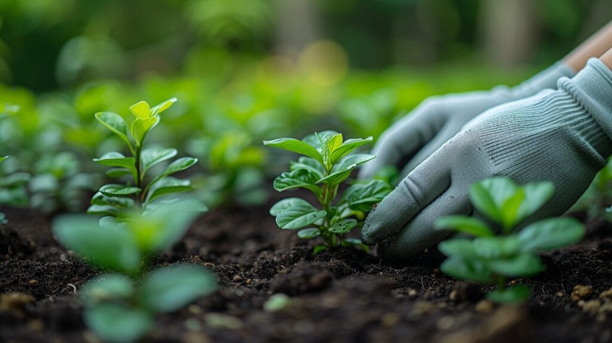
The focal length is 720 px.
> The surface at (x=417, y=229) and the green leaf at (x=97, y=242): which is further from the camera?
the surface at (x=417, y=229)
> Is the boxwood plant at (x=507, y=241) in excess of 100 cm from the lens?
no
> Of the young plant at (x=129, y=267) and the surface at (x=378, y=201), which has the smaller depth?
the young plant at (x=129, y=267)
> What distance separates the surface at (x=498, y=202) from the camera?
55.4 cm
> Give me the depth of the surface at (x=548, y=164).
70.8 cm
> How much distance lies between the young plant at (x=129, y=267) and the green leaf at (x=97, y=242), point to point?
3.0 cm
> What is the true 3D distance from the surface at (x=498, y=202) to the boxwood plant at (x=507, y=241)?
3.8 cm
